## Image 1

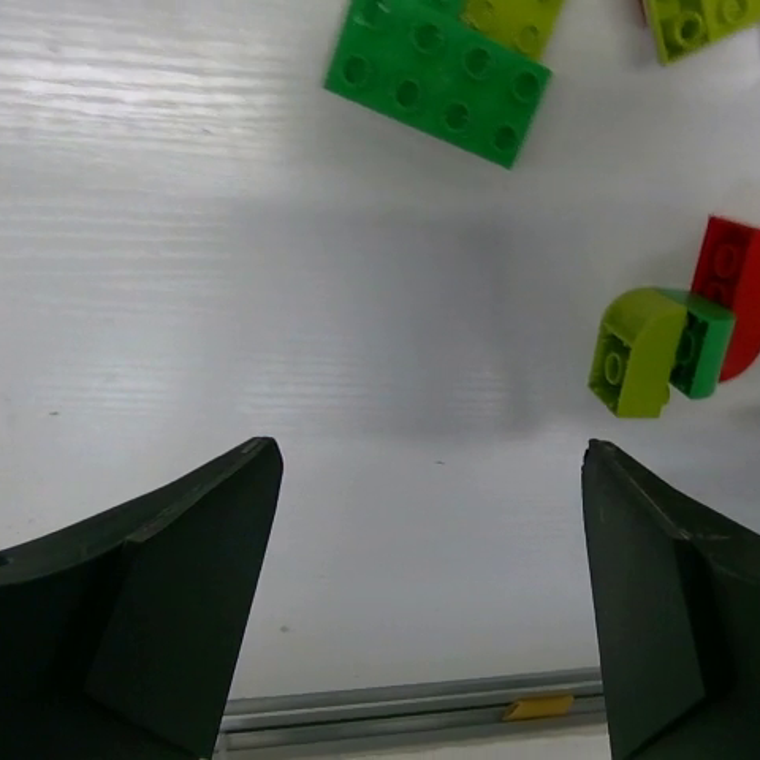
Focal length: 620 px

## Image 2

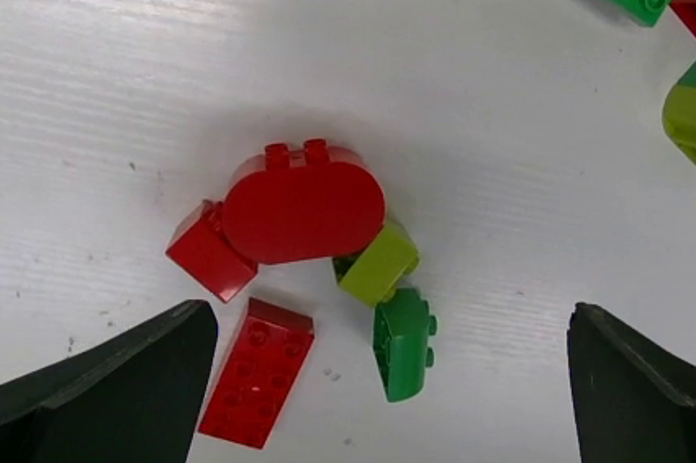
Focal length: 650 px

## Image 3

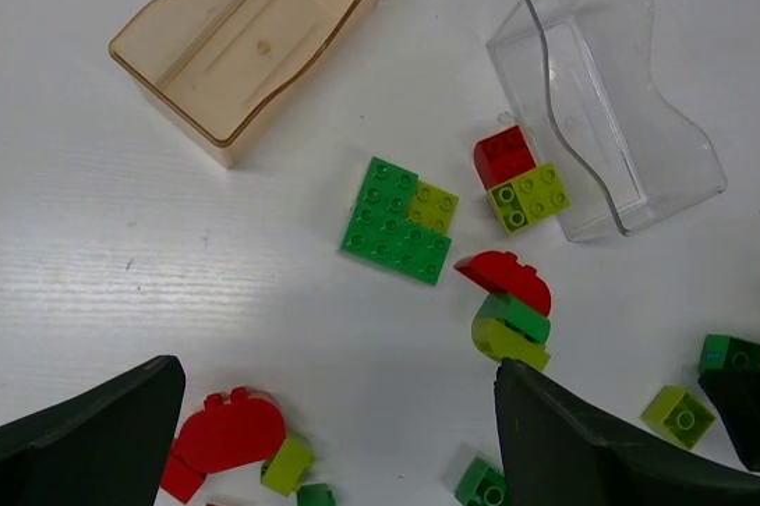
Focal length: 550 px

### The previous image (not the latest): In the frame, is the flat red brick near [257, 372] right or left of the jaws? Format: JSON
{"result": "left"}

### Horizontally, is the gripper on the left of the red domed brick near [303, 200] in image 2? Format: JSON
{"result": false}

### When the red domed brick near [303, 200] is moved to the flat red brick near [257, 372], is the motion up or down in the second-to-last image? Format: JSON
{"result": "down"}

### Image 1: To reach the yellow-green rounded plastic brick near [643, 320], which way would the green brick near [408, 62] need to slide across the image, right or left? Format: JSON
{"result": "right"}

